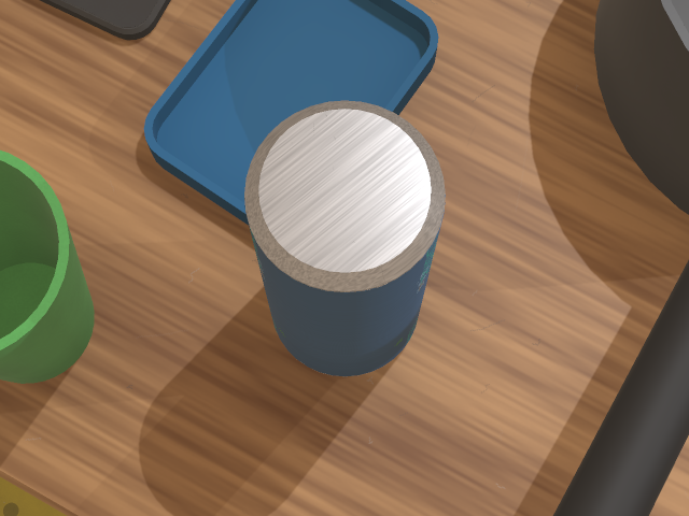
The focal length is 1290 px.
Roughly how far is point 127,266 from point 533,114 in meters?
0.161

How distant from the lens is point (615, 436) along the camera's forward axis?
34.1cm

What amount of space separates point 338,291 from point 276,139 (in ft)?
0.144

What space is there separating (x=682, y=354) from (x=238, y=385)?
0.170 m

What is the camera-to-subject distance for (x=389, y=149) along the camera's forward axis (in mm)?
340

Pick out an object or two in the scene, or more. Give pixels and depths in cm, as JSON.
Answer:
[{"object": "can", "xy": [345, 232], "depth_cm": 33.4}, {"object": "tray", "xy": [280, 80], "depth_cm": 48.6}]

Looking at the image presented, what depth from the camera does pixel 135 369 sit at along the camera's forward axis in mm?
460

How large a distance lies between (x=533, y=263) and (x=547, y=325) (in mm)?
23

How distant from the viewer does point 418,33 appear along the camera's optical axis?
491 mm

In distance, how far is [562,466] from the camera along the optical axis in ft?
1.480

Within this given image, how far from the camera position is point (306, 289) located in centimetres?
34.0

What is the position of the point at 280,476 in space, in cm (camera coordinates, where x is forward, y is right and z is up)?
(45.0, -2.2, -7.6)

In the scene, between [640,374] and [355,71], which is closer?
[640,374]

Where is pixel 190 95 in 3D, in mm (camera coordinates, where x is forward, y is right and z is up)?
(485, -58, 61)

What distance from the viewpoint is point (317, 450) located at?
45.3 cm

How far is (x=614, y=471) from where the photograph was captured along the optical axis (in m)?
0.335
